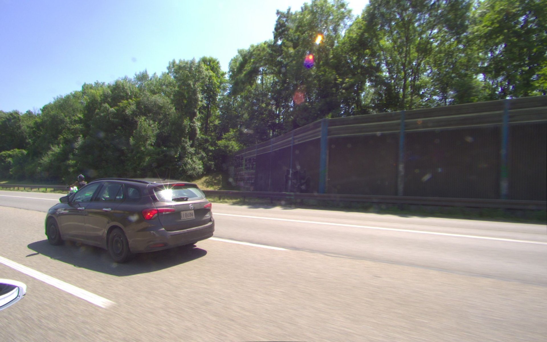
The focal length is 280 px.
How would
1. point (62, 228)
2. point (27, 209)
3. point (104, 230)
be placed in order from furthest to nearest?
point (27, 209), point (62, 228), point (104, 230)

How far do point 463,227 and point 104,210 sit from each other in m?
10.1

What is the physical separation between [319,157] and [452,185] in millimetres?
6694

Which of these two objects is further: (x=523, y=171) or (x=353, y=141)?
(x=353, y=141)

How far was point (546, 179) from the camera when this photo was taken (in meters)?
11.0

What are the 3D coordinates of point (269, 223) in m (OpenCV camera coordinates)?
(-0.13, 1.57, 9.73)

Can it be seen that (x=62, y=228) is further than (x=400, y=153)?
No

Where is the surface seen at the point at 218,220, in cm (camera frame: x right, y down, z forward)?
(-109, 83, 548)

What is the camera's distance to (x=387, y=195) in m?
14.2

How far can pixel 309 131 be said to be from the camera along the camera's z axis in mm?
17836

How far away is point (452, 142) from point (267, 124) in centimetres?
1906

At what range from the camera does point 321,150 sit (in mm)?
16211

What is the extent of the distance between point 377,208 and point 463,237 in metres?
7.01

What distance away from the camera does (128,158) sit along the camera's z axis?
36.5 metres

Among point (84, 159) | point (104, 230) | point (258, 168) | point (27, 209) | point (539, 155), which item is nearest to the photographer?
point (104, 230)

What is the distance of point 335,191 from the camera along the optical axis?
15.6m

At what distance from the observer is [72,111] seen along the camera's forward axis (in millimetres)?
53918

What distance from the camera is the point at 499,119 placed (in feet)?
39.2

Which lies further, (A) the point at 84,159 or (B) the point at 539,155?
(A) the point at 84,159

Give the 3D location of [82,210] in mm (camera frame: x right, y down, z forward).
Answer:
(-3900, 676, 5709)

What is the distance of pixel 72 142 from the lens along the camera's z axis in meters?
46.7

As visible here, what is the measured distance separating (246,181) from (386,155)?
18.1 metres

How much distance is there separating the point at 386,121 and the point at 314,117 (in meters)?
5.75
